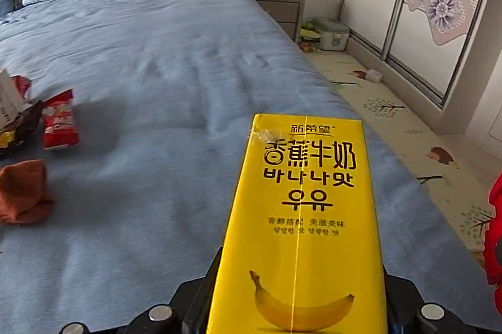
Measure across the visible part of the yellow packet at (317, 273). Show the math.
Physical size ~ 4.6 cm
Endpoints: (219, 265), (383, 279)
Apparent size = sqrt((383 - 219)**2 + (279 - 265)**2) = 165 px
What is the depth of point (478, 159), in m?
1.312
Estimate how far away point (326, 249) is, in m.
0.088
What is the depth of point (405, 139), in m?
1.298
